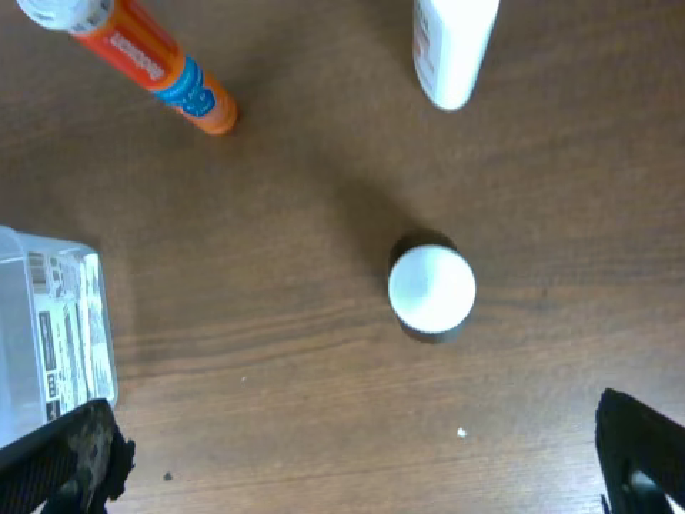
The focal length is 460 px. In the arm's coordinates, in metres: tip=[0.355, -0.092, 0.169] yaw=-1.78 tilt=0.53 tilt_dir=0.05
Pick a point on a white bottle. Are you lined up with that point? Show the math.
White bottle: pixel (454, 22)
Where the gripper would land: (384, 339)
Gap right in the picture ≈ 0.034 m
Gap up in the picture ≈ 0.134 m
Picture right, in the arm's axes = (cos(yaw), sin(yaw)) = (cos(-1.78), sin(-1.78)) = (-0.208, -0.978)
Picture up, in the arm's axes = (-sin(yaw), cos(yaw)) = (0.978, -0.208)
Move = gap right × picture right + gap up × picture up = 0.034 × (-0.208, -0.978) + 0.134 × (0.978, -0.208) = (0.124, -0.061) m
Target = tip + move = (0.355, -0.092) + (0.124, -0.061) = (0.479, -0.153) m
Distance to move = √(0.124² + (-0.061)²) = 0.138 m
Lined up (within 0.02 m)? 0.138 ≥ 0.02, so no
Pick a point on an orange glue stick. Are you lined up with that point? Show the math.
Orange glue stick: pixel (109, 23)
Where the gripper would land: (384, 339)
Gap right in the picture ≈ -0.094 m
Gap up in the picture ≈ 0.127 m
Picture right, in the arm's axes = (cos(yaw), sin(yaw)) = (cos(-1.78), sin(-1.78)) = (-0.208, -0.978)
Picture up, in the arm's axes = (-sin(yaw), cos(yaw)) = (0.978, -0.208)
Move = gap right × picture right + gap up × picture up = -0.094 × (-0.208, -0.978) + 0.127 × (0.978, -0.208) = (0.144, 0.066) m
Target = tip + move = (0.355, -0.092) + (0.144, 0.066) = (0.499, -0.026) m
Distance to move = √(0.144² + 0.066²) = 0.158 m
Lined up (within 0.02 m)? 0.158 ≥ 0.02, so no
